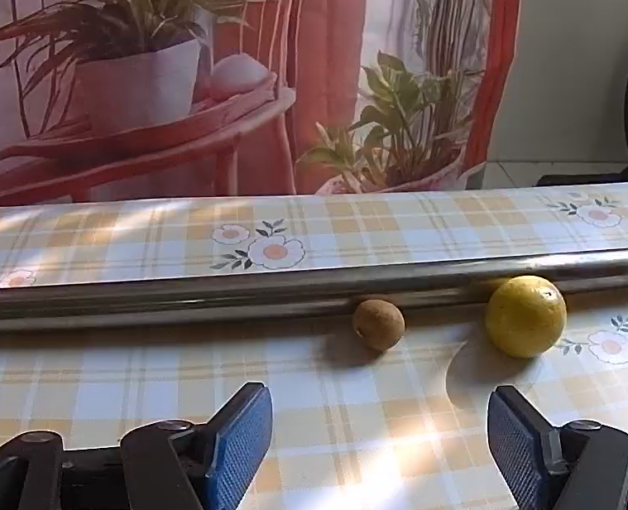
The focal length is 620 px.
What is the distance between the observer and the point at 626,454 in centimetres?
8.8

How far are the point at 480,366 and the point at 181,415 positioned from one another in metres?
0.165

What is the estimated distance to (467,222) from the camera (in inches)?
18.10

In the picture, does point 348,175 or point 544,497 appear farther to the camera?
point 348,175

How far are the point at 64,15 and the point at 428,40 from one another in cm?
55.2

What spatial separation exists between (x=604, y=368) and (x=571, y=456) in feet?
0.879

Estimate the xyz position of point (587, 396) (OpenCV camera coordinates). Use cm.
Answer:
(15.1, 7.9, 31.5)

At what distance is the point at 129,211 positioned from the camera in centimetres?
46.5

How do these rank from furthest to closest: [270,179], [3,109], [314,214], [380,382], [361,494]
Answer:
[270,179]
[3,109]
[314,214]
[380,382]
[361,494]

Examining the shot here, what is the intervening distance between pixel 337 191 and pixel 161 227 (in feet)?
1.619

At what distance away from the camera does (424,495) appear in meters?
0.268

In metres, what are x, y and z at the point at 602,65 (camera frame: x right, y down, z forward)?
(0.728, -0.486, 1.405)

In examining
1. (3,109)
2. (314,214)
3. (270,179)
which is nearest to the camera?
(314,214)

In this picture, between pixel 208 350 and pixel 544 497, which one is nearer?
pixel 544 497

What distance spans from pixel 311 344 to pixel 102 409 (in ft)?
0.400

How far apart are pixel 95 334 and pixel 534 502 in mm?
303

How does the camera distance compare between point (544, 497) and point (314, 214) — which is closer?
point (544, 497)

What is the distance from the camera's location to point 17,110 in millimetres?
528

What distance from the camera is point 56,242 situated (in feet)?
1.397

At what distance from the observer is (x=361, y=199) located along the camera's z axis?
492 mm

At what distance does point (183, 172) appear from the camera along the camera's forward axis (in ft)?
2.238

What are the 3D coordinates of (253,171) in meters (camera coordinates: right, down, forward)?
(-0.075, -0.102, 0.761)

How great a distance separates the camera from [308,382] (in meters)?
0.325
